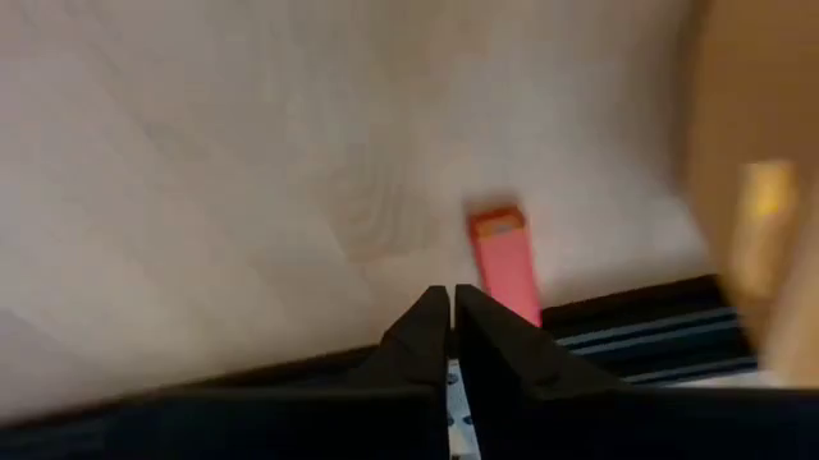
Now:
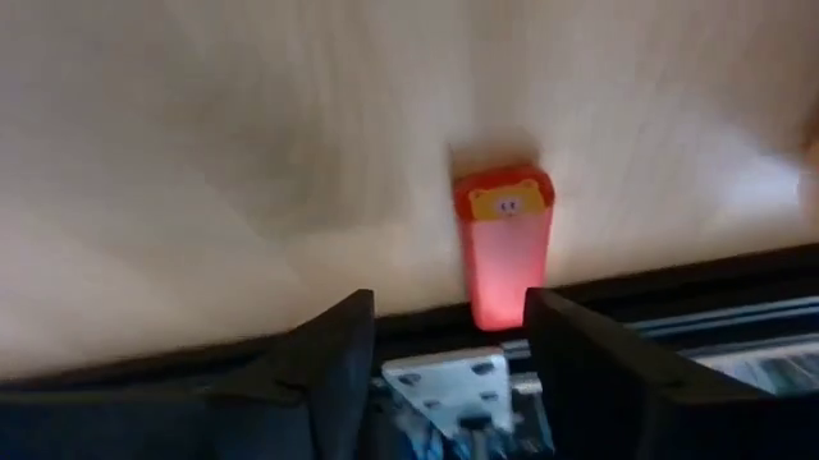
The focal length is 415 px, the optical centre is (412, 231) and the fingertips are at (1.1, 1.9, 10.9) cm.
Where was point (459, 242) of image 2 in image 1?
[475, 261]
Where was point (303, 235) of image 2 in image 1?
[376, 259]
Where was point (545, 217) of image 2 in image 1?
[522, 235]
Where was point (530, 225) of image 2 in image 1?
[514, 238]
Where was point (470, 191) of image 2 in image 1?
[476, 222]
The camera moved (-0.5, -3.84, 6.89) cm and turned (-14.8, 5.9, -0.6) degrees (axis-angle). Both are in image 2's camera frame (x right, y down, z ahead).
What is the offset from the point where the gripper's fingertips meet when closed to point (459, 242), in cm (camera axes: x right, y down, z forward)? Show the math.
Match in image 1: (475, 261)
Lens distortion: small
Corrected for the turn = (475, 261) rotated by (14.8, -5.9, 0.6) degrees = (432, 153)
Shift in y = 153 − 242 = -89 px
Pixels from centre = 153 − 231 = -78 px
Depth = (focal length × move down − pixels from centre × move ahead) ÷ shift = (415 × (-3.84) − (-78) × 6.89) ÷ (-89) = (-1593.6 − (-537.42)) ÷ (-89) = -1056.18 ÷ (-89) = 11.9 cm
Right of the camera = (x − centre x) × depth ÷ focal length = (459 − 412) × 11.9 ÷ 415 = 1.3 cm
Down from the camera = (y − centre y) × depth ÷ focal length = (242 − 231) × 11.9 ÷ 415 = 0.3 cm
From the fingertips = (right, down, depth) − fingertips = (1.3, 0.3, 11.9) − (1.1, 1.9, 10.9) = (0.2, -1.6, 1.0) cm
Would closing now pinch that exact spot? maybe
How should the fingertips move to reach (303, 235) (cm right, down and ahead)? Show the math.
Match in image 1: (376, 259)
Lens distortion: small
Corrected for the turn = (376, 259) rotated by (14.8, -5.9, 0.6) degrees = (331, 150)
Shift in y = 150 − 235 = -85 px
Pixels from centre = 150 − 231 = -81 px
Depth = (focal length × move down − pixels from centre × move ahead) ÷ shift = (415 × (-3.84) − (-81) × 6.89) ÷ (-85) = (-1593.6 − (-558.09)) ÷ (-85) = -1035.51 ÷ (-85) = 12.2 cm
Right of the camera = (x − centre x) × depth ÷ focal length = (303 − 412) × 12.2 ÷ 415 = -3.2 cm
Down from the camera = (y − centre y) × depth ÷ focal length = (235 − 231) × 12.2 ÷ 415 = 0.1 cm
From the fingertips = (right, down, depth) − fingertips = (-3.2, 0.1, 12.2) − (1.1, 1.9, 10.9) = (-4.3, -1.8, 1.3) cm
Would closing now pinch that exact spot? no
